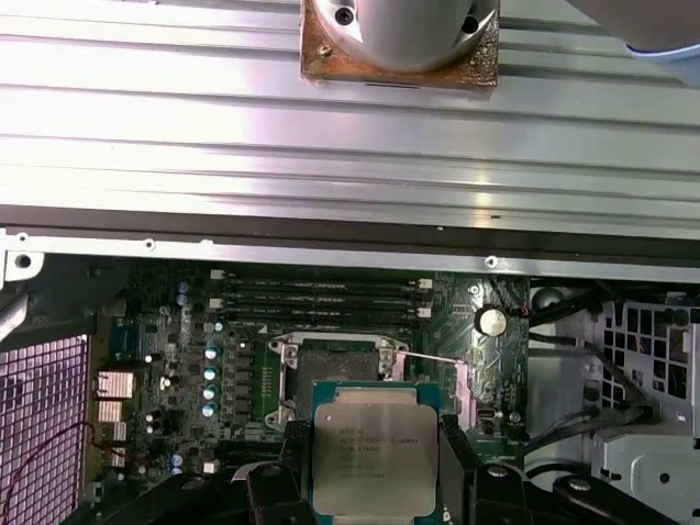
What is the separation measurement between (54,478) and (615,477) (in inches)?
12.71

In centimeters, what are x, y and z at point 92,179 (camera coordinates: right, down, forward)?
(-20.3, -6.6, 34.1)

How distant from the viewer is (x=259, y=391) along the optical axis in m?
0.318

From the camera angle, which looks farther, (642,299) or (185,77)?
(185,77)

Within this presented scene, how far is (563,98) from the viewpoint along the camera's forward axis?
363mm

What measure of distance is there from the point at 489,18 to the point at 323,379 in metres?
0.303

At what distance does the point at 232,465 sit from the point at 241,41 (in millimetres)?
327

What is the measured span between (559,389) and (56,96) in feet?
1.517

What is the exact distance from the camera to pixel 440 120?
0.358m

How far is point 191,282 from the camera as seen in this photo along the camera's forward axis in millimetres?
319

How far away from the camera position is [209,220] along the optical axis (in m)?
0.173

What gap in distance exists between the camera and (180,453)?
0.312m

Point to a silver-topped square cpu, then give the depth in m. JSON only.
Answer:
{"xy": [367, 449], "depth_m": 0.149}

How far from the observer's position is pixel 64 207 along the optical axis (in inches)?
6.73

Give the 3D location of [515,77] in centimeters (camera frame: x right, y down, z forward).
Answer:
(13.8, -15.4, 36.2)

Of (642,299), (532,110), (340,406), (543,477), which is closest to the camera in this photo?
(340,406)

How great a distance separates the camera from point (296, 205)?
348 millimetres

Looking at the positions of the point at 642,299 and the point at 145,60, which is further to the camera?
the point at 145,60

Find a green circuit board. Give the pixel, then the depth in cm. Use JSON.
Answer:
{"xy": [164, 362], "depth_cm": 31.6}
